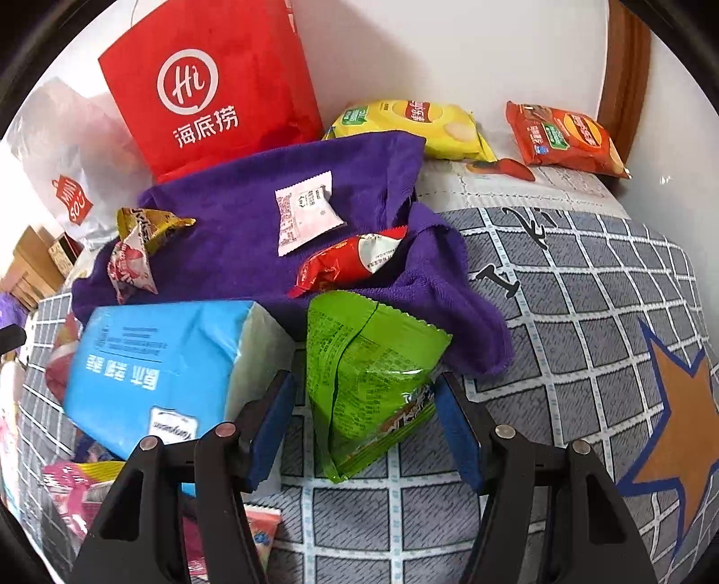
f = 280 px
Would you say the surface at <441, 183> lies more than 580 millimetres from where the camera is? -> No.
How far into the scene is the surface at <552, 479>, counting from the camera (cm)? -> 5.7
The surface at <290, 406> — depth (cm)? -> 10.3
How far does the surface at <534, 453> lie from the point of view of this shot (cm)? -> 6.1
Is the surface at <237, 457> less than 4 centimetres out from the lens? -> No.
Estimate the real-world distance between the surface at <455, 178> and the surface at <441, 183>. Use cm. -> 1.9
